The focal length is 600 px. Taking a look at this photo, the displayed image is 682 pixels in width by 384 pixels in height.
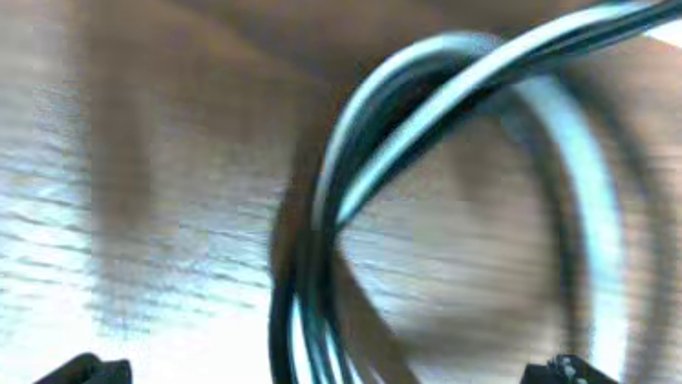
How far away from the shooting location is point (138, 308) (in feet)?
0.413

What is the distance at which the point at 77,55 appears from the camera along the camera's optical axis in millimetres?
113

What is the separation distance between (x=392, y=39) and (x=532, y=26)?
30 mm

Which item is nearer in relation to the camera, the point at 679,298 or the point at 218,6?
the point at 218,6

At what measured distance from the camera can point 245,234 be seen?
12.6 centimetres

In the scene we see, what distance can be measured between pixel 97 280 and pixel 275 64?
5.8 centimetres

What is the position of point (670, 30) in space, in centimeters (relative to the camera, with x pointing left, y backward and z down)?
(-7.1, -12.9, -3.5)

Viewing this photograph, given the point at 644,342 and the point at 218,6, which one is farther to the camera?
the point at 644,342

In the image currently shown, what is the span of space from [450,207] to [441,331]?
0.097 ft

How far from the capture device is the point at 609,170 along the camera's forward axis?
5.29 inches

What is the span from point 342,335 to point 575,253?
0.057 m

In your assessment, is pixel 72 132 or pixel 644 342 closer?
pixel 72 132

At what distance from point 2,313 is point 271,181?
0.062 meters

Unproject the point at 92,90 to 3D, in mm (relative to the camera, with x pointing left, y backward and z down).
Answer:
(49, -115, -20)

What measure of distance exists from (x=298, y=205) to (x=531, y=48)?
0.194 ft

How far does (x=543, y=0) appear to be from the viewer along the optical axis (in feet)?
0.404

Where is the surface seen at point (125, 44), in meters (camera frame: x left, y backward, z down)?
(0.042, -0.114, -0.029)

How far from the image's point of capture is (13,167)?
116mm

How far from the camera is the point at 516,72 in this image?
126 millimetres

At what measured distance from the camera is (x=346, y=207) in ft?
0.417

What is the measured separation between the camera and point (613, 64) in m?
0.129
